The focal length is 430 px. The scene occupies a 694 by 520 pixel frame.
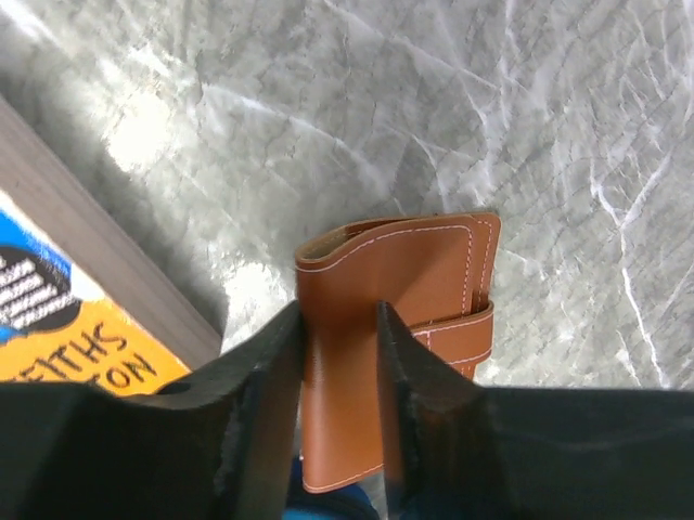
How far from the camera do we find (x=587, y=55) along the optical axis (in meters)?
0.13

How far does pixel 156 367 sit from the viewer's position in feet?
0.45

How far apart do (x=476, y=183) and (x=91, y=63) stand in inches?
4.79

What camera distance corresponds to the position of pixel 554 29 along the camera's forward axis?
0.13 metres

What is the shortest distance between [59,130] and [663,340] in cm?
26.1

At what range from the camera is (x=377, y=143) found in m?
0.14

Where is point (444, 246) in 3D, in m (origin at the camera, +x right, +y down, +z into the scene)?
(0.031, -0.004, 0.150)

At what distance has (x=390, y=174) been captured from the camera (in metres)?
0.14

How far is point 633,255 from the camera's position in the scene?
0.17 metres

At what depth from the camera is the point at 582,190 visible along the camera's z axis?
15.5 centimetres

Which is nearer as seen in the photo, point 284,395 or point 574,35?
point 284,395

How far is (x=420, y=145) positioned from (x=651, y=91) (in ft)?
0.26

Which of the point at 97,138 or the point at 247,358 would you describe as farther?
the point at 97,138

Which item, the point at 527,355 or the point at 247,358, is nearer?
the point at 247,358

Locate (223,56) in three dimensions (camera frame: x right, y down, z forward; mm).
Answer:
(-37, -56, 118)

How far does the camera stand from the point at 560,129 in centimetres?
14.2

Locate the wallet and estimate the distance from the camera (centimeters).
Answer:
(412, 265), 14.7 centimeters

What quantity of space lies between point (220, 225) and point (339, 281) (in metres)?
0.04
